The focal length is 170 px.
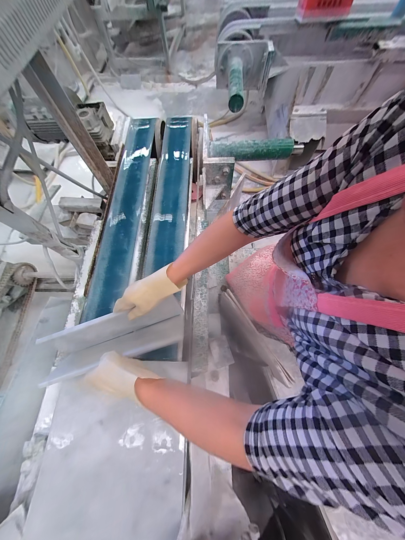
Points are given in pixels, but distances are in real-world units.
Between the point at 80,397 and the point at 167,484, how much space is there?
26.4 cm

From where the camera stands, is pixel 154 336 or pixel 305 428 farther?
pixel 154 336

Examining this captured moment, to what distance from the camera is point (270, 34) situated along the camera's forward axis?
3.548ft

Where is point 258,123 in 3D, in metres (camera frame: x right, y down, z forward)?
(0.658, -1.719, 2.017)

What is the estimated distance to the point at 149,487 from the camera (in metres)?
0.35

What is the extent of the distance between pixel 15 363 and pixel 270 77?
2560 mm

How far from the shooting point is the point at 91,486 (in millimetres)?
353

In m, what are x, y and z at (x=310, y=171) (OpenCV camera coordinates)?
(0.131, -0.119, 0.207)

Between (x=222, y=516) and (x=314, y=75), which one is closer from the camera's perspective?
(x=222, y=516)

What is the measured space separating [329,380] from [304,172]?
241mm

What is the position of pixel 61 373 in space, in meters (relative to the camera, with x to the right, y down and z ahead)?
(-0.293, 0.215, 0.355)

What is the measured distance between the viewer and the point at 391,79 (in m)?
1.15

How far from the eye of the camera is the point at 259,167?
1639 mm

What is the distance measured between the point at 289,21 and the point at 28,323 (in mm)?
2700

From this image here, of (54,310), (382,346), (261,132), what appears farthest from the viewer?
(261,132)

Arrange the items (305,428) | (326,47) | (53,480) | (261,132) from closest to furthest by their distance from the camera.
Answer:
(305,428) → (53,480) → (326,47) → (261,132)

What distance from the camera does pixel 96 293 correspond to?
0.50m

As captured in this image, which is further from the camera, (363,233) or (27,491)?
(27,491)

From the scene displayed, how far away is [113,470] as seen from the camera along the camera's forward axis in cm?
35.9

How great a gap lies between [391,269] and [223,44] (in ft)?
5.59

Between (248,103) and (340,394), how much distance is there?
2.80 metres

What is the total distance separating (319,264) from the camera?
221 millimetres

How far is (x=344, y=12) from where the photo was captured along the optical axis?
3.092ft
